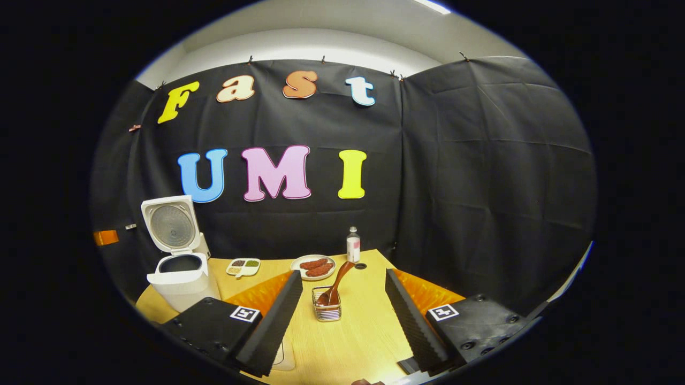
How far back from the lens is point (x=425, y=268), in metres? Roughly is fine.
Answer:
0.87
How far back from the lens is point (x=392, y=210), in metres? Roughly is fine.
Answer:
1.08
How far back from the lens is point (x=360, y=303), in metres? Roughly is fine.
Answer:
0.45
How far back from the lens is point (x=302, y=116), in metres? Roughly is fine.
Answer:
0.81
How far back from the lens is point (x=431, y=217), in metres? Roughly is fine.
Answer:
0.88
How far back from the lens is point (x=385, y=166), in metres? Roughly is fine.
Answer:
1.04
